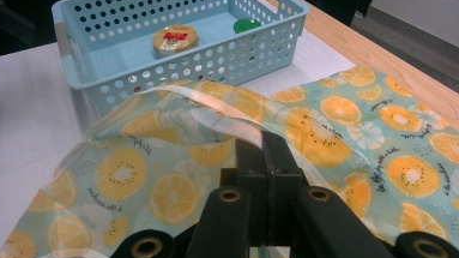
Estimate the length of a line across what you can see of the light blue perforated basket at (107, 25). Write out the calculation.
Physical span ≈ 28.6 cm
Edge pixels: (61, 55), (293, 55)
Span in pixels = 293 - 61 = 232 px
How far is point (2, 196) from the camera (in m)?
0.271
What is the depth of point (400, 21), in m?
1.511
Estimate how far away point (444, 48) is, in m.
1.372
